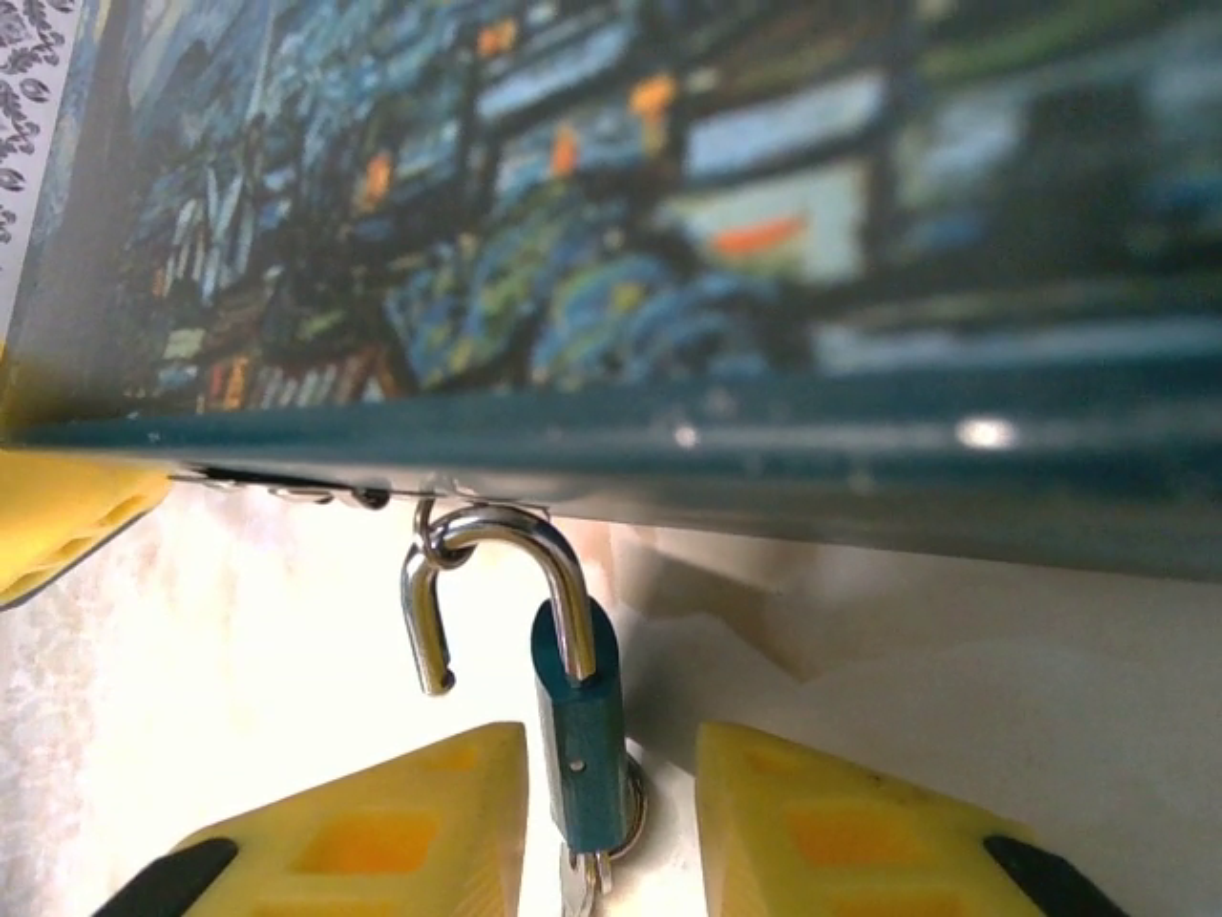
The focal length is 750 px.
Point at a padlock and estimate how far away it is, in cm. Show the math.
Pixel: (583, 715)
Edge pixels: (543, 729), (623, 721)
Apparent span = sqrt((623 - 543)**2 + (729 - 721)**2) = 80 px
True span ~ 1.0 cm
Distance from the camera = focal length * true span / apparent span = 750 * 1.0 / 80 = 9.4 cm
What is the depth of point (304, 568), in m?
0.20
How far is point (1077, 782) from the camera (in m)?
0.08
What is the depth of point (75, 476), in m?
0.14
